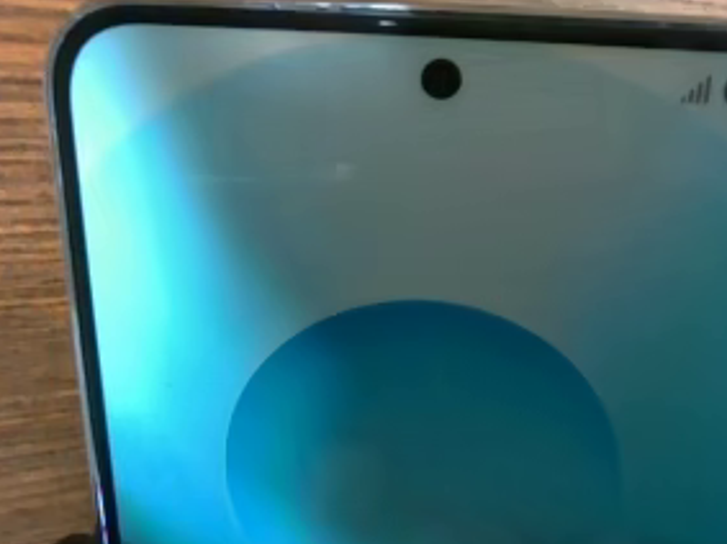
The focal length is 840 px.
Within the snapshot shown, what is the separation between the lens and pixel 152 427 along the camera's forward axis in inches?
3.26

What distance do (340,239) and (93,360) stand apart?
0.027 m

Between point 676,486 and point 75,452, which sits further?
point 75,452

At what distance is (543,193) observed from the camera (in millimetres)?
72

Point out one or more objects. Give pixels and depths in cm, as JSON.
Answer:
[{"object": "phone", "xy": [445, 337], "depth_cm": 7.8}]

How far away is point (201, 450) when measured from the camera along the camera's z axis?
0.273 ft

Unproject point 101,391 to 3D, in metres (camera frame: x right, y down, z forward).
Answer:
(-0.025, 0.012, 0.082)

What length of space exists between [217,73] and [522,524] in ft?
0.174

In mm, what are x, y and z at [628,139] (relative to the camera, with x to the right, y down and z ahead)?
(23, -11, 70)

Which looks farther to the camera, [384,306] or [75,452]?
[75,452]

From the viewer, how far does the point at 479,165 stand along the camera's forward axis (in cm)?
7.2

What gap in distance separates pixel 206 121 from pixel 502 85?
25mm

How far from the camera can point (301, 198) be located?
74mm

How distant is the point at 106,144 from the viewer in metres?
0.073

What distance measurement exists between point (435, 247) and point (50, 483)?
0.084 meters

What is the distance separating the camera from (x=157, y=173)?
7.4 cm

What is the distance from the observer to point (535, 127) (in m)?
0.070
